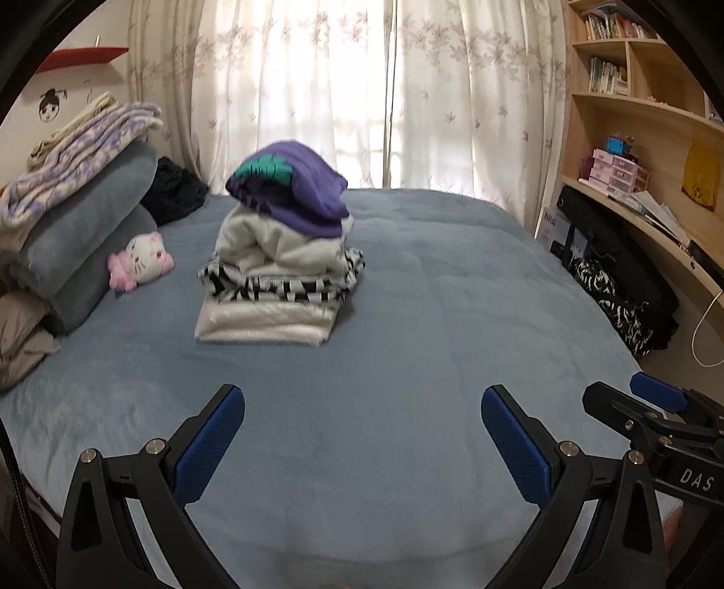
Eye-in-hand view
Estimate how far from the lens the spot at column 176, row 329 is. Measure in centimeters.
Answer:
approximately 55.9 cm
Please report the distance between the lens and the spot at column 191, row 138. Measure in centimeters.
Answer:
approximately 113.5 cm
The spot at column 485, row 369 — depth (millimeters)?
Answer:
approximately 494 mm
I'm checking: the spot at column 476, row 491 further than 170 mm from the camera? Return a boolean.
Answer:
true
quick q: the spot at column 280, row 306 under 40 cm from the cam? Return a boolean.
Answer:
false
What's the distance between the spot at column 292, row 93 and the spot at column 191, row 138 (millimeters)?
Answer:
approximately 586 mm
